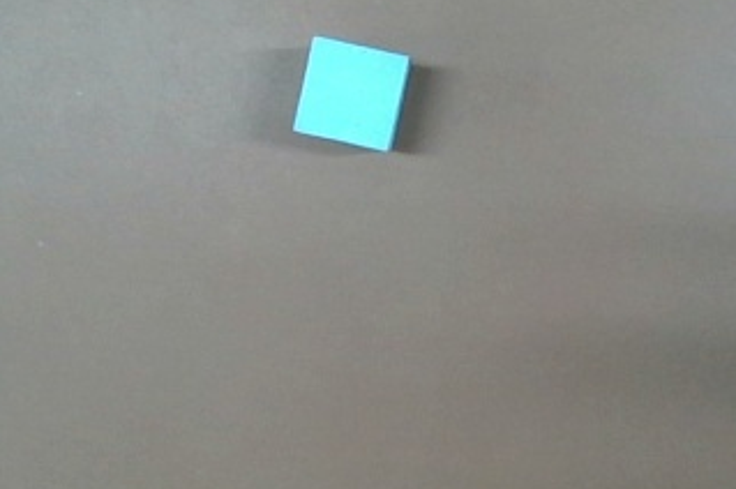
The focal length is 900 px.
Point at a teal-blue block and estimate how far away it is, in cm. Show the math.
Position in the image: (349, 104)
Edges: (302, 82), (399, 104)
Apparent size = √((399 − 302)² + (104 − 82)²) = 99 px
Actual size ≈ 6.0 cm
Distance from the camera = focal length × actual size / apparent size = 900 × 6.0 / 99 = 54.5 cm
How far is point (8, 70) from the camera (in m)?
0.603
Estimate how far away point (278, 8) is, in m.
0.597
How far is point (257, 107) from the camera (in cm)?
60.5
